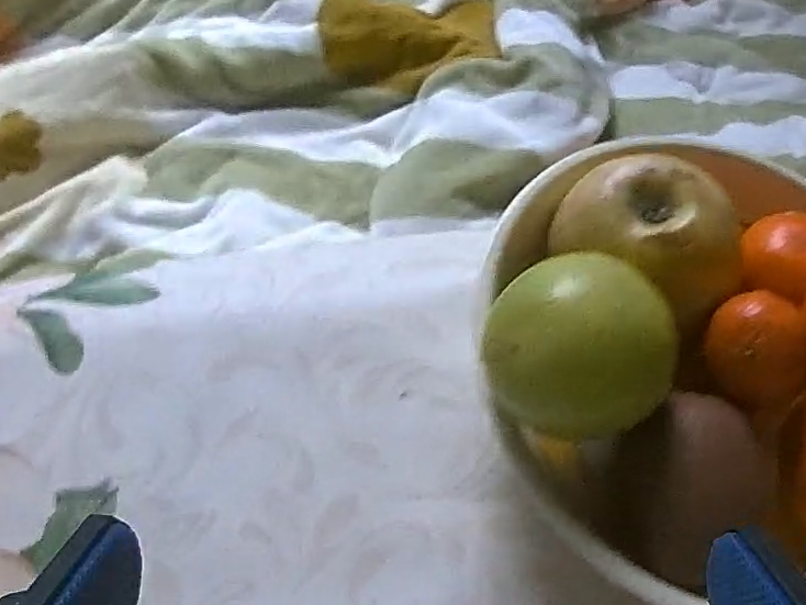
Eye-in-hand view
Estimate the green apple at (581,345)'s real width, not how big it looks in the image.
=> Looks like 0.054 meters.
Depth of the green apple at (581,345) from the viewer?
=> Depth: 0.171 meters.
